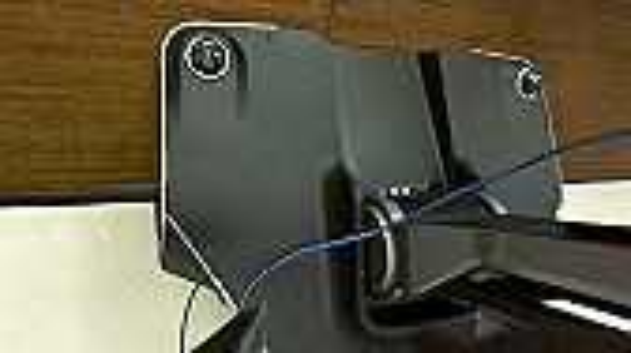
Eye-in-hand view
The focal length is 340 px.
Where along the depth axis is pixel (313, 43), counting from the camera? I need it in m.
0.479 m
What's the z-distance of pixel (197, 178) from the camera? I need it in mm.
406 mm
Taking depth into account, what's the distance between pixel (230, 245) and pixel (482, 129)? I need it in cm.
43.9 cm
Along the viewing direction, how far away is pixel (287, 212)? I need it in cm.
42.5 cm
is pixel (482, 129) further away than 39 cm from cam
Yes
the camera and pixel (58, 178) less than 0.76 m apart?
Yes
